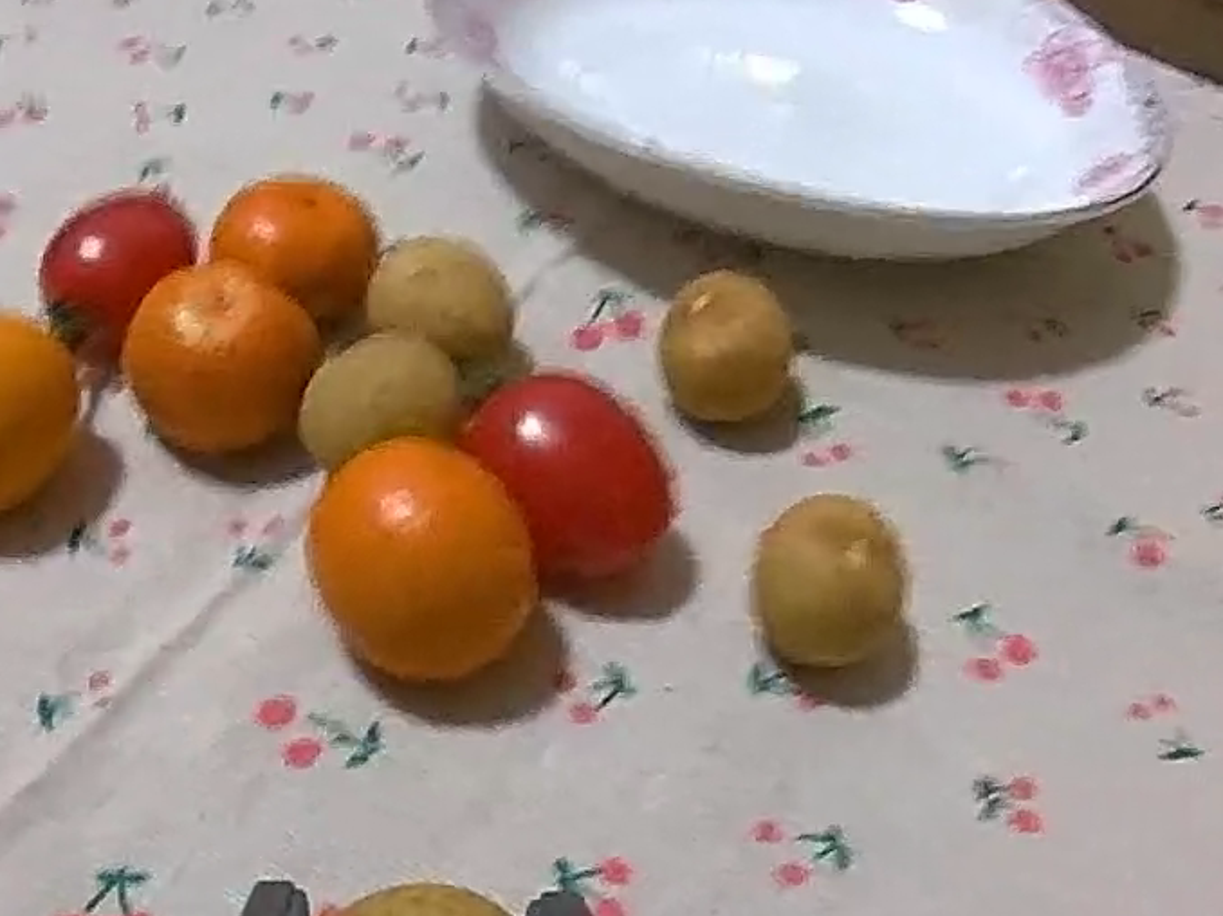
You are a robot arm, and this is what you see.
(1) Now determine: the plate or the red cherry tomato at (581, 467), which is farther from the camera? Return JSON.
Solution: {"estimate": "plate"}
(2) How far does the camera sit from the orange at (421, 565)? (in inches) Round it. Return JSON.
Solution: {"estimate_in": 7}
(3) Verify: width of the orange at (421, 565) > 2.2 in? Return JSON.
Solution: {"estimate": false}
